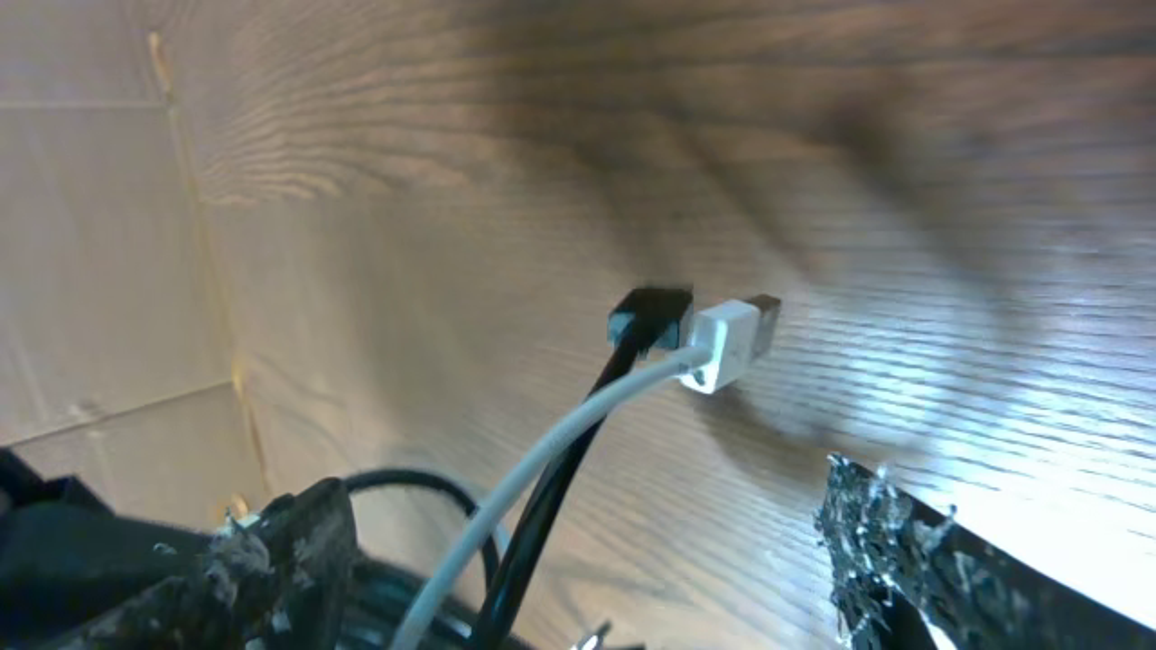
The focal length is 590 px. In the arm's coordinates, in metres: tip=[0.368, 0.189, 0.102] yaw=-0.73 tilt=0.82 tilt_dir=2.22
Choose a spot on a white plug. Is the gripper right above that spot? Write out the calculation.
White plug: at (732, 327)
Spot straight below the gripper: (859, 367)
Error right in the picture: about -0.022 m
Error up in the picture: about 0.014 m
Picture right, in the arm's axes = (cos(yaw), sin(yaw)) = (cos(-0.73), sin(-0.73)) = (0.745, -0.667)
Picture up, in the arm's axes = (-sin(yaw), cos(yaw)) = (0.667, 0.745)
Move = error right * picture right + error up * picture up = -0.022 * (0.745, -0.667) + 0.014 * (0.667, 0.745) = (-0.007, 0.025) m
Goal = tip + move = (0.368, 0.189) + (-0.007, 0.025) = (0.361, 0.214) m
Distance to move = sqrt((-0.007)^2 + 0.025^2) = 0.026 m
Lined up (within 0.02 m)? 0.026 >= 0.02, so no
